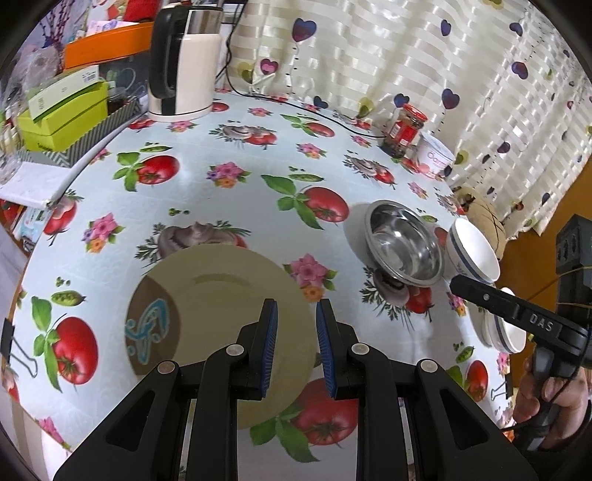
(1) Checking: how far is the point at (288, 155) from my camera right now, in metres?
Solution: 0.353 m
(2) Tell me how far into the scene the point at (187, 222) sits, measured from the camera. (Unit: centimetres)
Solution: 23.1 cm
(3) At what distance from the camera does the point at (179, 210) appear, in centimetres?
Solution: 23.7 cm
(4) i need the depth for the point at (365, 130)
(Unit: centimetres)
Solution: 54.0 cm
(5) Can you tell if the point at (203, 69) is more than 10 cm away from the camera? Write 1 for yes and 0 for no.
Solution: 1
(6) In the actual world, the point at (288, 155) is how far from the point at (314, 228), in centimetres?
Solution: 15.3 cm
